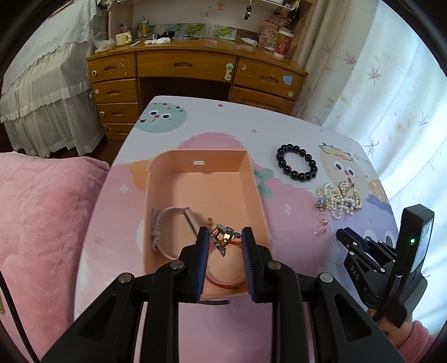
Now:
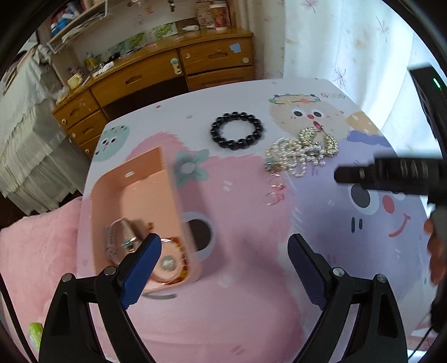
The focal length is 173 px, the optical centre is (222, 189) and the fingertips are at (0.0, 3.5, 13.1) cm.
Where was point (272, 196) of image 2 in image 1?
[318, 229]
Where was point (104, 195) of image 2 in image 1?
[160, 173]
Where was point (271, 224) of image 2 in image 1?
[315, 251]
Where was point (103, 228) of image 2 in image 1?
[152, 210]
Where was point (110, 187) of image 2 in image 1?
[168, 166]
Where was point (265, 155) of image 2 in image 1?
[316, 194]
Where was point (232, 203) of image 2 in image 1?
[290, 225]
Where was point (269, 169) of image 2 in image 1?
[320, 207]
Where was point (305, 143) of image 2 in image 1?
[343, 194]
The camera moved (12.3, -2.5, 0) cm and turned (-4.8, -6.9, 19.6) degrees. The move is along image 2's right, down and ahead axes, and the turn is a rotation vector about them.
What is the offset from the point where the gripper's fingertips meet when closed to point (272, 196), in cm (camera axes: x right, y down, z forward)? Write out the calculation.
Same point in image 1: (318, 229)
Lens distortion: too large to triangulate
Estimated depth ≈ 22.0 cm
Right of the camera ≈ 6.5 cm
Down from the camera ≈ 1.0 cm
Offset = (right, down, depth) − fingertips = (6.5, 1.0, 22.0) − (0.0, 3.5, 13.1) = (6.5, -2.5, 8.9) cm
Is that point where the fingertips would close? no
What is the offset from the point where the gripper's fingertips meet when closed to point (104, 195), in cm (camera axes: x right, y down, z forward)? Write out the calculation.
Same point in image 1: (160, 173)
Lens distortion: too large to triangulate
Estimated depth ≈ 22.6 cm
Right of the camera ≈ -18.7 cm
Down from the camera ≈ 0.9 cm
Offset = (right, down, depth) − fingertips = (-18.7, 0.9, 22.6) − (0.0, 3.5, 13.1) = (-18.7, -2.6, 9.5) cm
Is that point where the fingertips would close? no
